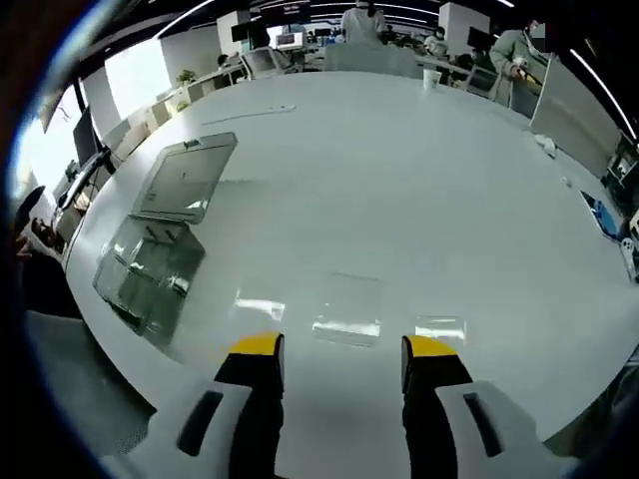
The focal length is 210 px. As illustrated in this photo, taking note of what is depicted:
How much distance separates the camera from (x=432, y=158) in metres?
0.284

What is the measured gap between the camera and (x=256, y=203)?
0.781 feet

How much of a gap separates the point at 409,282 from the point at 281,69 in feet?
7.387

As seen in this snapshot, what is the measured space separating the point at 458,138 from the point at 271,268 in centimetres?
41.7

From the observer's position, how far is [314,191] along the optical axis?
0.801 ft

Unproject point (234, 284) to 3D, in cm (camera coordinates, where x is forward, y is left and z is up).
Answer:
(17.8, 9.5, -3.9)

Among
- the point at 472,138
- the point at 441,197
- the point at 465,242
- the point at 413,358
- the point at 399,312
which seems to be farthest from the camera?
the point at 472,138

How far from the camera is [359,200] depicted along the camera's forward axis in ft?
0.761

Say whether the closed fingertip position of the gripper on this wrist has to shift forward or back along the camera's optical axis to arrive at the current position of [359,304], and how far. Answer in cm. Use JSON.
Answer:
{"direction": "forward", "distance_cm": 3.7}

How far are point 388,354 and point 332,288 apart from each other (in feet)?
0.234

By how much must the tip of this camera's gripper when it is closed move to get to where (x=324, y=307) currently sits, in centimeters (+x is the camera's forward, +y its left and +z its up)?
(3.7, 2.0, 0.3)

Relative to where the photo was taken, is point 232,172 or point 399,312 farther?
point 232,172

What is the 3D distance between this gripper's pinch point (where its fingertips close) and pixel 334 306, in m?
0.039

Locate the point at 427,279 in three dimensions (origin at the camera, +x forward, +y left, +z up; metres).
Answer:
(0.173, -0.082, -0.032)

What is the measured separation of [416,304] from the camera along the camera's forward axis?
0.529 ft

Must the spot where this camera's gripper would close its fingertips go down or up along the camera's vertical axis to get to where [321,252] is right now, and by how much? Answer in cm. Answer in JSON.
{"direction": "up", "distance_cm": 4.7}

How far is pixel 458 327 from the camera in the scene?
145 millimetres

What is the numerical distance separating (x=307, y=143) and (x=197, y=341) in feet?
1.034

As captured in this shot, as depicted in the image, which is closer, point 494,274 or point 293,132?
point 494,274

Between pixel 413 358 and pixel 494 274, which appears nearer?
pixel 413 358

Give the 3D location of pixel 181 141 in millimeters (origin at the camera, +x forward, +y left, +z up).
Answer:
(414, 428, 284)

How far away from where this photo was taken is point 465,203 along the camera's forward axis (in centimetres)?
22.7

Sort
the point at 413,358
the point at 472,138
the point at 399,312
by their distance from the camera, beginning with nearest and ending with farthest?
the point at 413,358, the point at 399,312, the point at 472,138

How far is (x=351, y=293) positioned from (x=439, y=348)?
9.6 cm

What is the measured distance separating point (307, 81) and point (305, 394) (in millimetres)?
908

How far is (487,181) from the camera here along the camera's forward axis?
0.255 metres

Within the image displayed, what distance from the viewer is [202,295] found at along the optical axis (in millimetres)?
171
